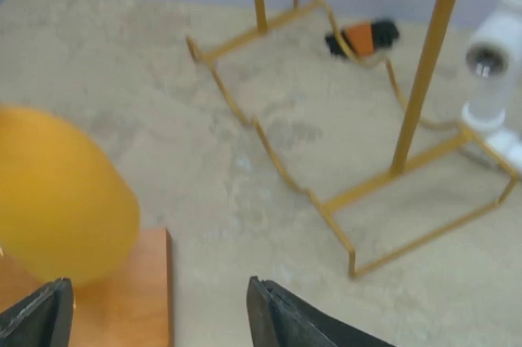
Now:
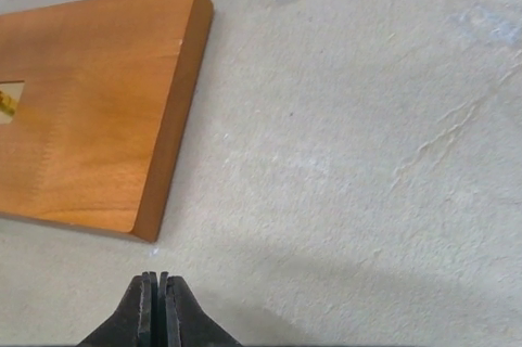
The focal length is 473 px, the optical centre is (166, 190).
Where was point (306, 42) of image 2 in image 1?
[214, 263]
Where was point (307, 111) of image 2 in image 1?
[212, 296]
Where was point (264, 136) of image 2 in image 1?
[193, 303]
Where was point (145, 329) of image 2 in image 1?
on the gripper
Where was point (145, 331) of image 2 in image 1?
on the gripper
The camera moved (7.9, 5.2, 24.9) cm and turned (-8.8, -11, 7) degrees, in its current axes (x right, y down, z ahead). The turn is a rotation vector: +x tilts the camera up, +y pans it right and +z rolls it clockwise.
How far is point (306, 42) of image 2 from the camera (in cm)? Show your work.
In image 1: (214, 263)
Lens distortion: small
Without the rotation = (214, 263) rotated by (8.8, 11, -7) degrees = (312, 179)
Shift in y = 179 - 42 = 137 px
Pixels from centre = 179 - 190 = -11 px
Depth = (focal length * move down - pixels from centre * move ahead) / shift = (473 * 5.2 - (-11) * 24.9) / 137 = (2459.6 - (-273.9)) / 137 = 2733.5 / 137 = 20.0 cm
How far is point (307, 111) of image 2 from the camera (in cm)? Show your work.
In image 1: (212, 296)
Lens distortion: small
Without the rotation = (212, 296) rotated by (8.8, 11, -7) degrees = (313, 212)
Shift in y = 212 - 111 = 101 px
Pixels from centre = 212 - 190 = 22 px
Depth = (focal length * move down - pixels from centre * move ahead) / shift = (473 * 5.2 - 22 * 24.9) / 101 = (2459.6 - 547.8) / 101 = 1911.8 / 101 = 18.9 cm
